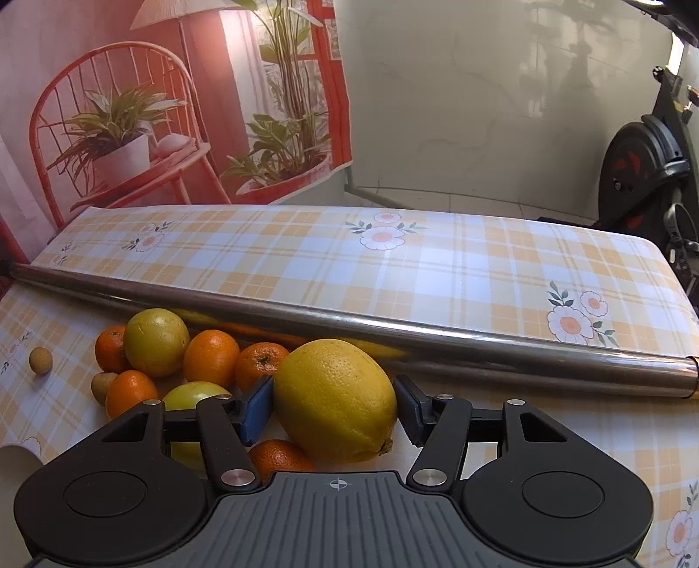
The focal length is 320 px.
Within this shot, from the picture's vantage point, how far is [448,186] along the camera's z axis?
1.197m

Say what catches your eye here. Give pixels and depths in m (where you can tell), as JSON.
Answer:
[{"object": "big yellow lemon", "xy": [337, 400], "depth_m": 0.112}, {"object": "long metal pole", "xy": [350, 332]}]

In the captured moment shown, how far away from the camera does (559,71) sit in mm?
705

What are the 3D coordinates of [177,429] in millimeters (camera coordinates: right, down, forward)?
(-46, 36, 83)

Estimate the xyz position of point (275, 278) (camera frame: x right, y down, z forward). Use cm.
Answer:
(-4.8, -2.2, 26.1)

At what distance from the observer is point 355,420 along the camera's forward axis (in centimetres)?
10.9

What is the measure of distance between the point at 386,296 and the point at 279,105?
31.87 inches

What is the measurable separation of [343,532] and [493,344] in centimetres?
14.3

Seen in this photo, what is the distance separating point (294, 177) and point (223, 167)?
0.238m

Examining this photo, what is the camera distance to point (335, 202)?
1.164 meters

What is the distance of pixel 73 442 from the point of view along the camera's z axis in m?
0.171

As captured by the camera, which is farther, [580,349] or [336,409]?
[580,349]

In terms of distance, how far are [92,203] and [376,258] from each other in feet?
2.263

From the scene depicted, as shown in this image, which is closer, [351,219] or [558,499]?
[558,499]

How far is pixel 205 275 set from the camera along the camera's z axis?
0.907ft

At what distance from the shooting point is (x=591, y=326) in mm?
183

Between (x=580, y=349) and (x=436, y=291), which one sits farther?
(x=436, y=291)

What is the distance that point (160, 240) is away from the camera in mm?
336
